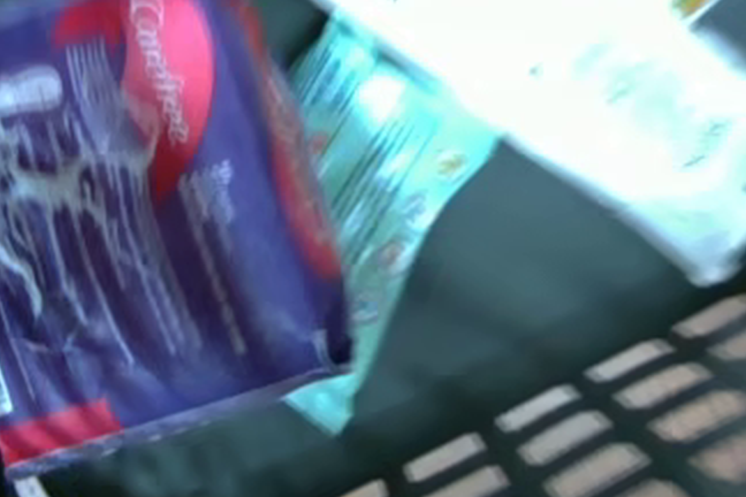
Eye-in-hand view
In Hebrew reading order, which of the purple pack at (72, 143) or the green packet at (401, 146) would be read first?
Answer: the green packet
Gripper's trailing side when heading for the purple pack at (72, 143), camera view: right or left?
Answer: right
